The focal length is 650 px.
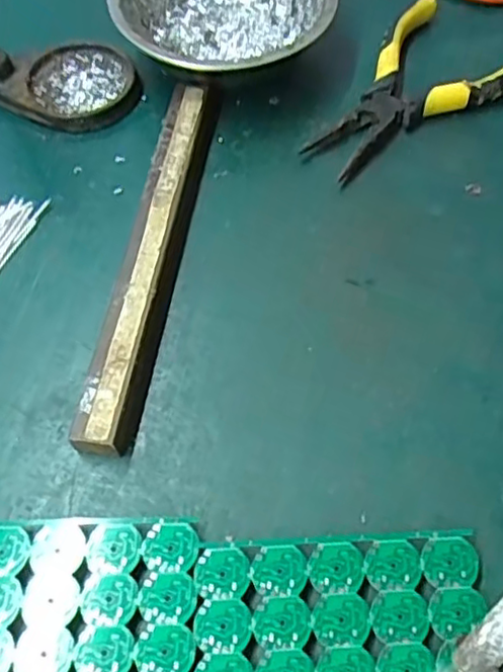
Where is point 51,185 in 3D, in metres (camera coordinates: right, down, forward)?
(-0.109, -0.082, 0.360)

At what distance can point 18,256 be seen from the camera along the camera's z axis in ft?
1.111

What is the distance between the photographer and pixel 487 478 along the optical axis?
0.907 ft

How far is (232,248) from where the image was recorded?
342mm

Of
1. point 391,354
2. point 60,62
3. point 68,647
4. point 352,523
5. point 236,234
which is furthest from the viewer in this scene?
point 60,62

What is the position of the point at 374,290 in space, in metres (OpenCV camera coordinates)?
(0.062, -0.022, 0.325)

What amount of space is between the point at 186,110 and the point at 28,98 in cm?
9.4

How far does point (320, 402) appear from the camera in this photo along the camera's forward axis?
0.975ft

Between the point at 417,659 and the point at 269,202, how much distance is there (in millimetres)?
232

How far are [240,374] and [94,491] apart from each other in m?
0.082

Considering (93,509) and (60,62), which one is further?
(60,62)

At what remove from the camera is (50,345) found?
1.033 feet

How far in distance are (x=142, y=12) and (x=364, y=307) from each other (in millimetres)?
231

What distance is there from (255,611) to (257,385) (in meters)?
0.099

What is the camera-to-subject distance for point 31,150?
0.373 metres

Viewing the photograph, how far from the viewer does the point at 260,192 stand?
0.360m

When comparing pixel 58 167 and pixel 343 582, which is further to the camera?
pixel 58 167

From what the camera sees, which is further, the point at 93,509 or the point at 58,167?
the point at 58,167

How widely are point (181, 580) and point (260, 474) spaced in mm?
55

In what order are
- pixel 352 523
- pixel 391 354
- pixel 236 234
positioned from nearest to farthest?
1. pixel 352 523
2. pixel 391 354
3. pixel 236 234

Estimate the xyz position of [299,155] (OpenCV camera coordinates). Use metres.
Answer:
(0.027, -0.101, 0.365)

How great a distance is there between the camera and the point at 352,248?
341 millimetres

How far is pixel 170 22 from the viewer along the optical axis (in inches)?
16.23
